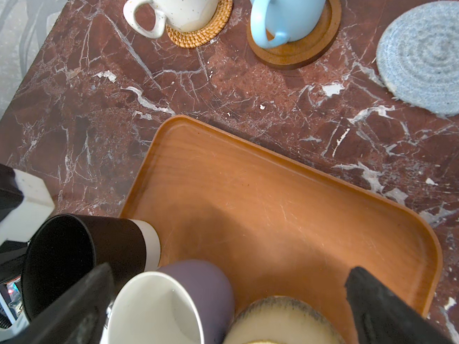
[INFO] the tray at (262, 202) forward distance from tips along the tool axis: 0.139 metres
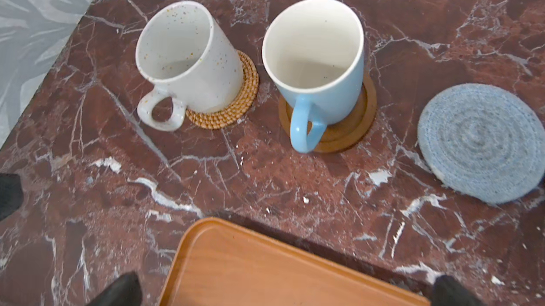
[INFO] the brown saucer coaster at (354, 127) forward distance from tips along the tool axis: 0.213 metres
